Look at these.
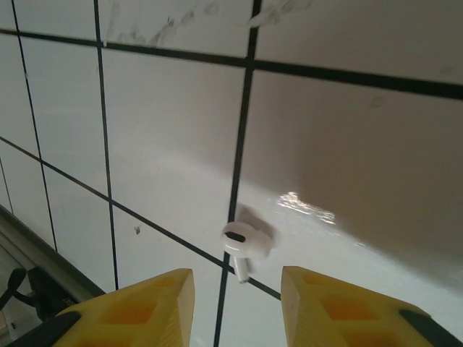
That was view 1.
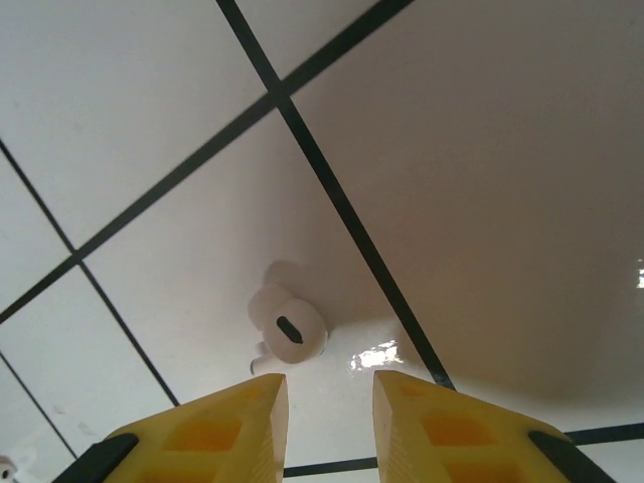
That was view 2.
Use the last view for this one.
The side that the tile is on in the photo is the right.
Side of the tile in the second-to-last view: left.
